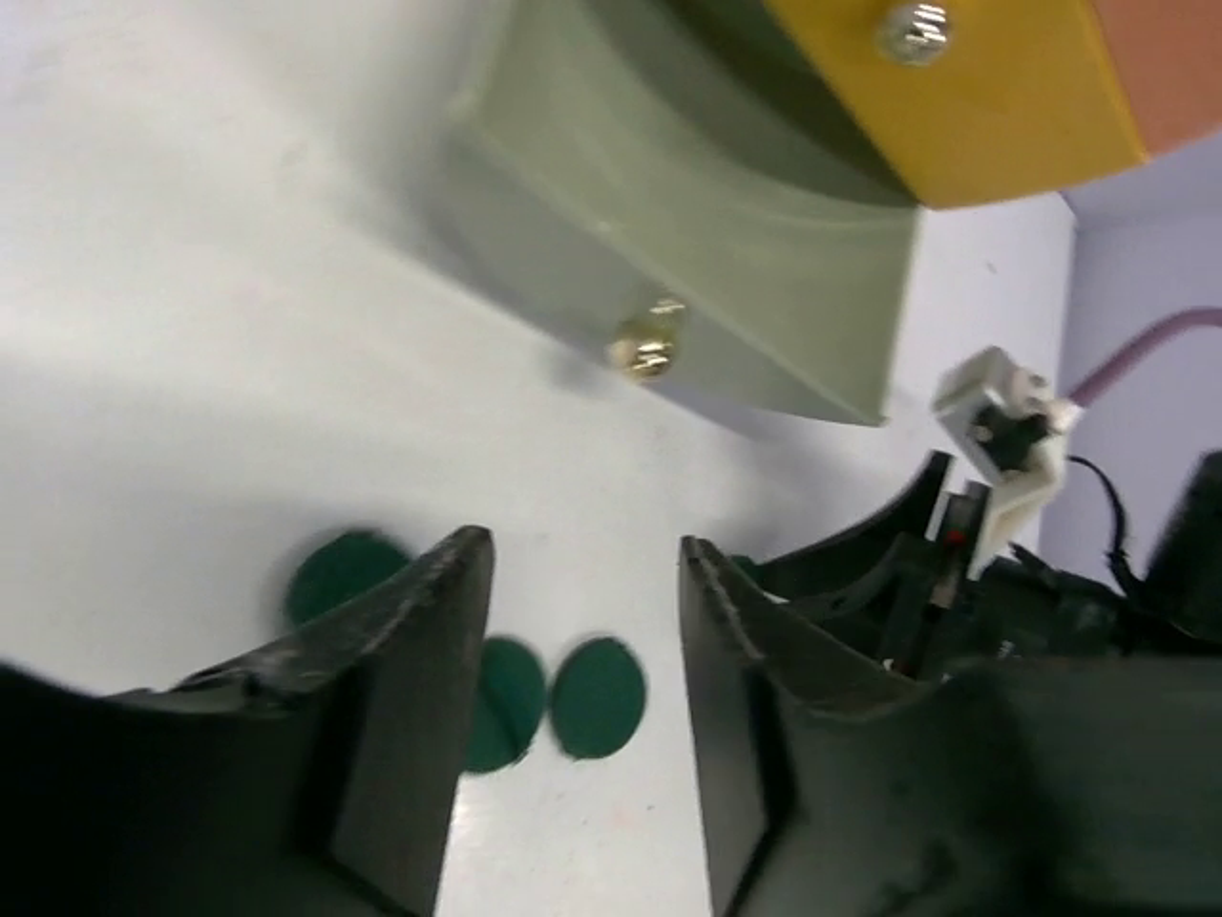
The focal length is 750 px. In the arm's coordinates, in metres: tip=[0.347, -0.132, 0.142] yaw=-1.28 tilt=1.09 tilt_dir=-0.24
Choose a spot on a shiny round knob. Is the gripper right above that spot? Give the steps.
Shiny round knob: pixel (913, 37)
Where the gripper would land: (316, 510)
Offset right in the image ≈ 0.122 m
Offset up in the image ≈ 0.145 m
Image right, in the arm's axes = (cos(yaw), sin(yaw)) = (cos(-1.28), sin(-1.28)) = (0.287, -0.958)
Image up, in the arm's axes = (-sin(yaw), cos(yaw)) = (0.958, 0.287)
Move = offset right × image right + offset up × image up = 0.122 × (0.287, -0.958) + 0.145 × (0.958, 0.287) = (0.174, -0.075) m
Goal = tip + move = (0.347, -0.132) + (0.174, -0.075) = (0.521, -0.207) m
Length of the move = √(0.174² + (-0.075)²) = 0.189 m
Lined up (within 0.02 m)? 0.189 ≥ 0.02, so no
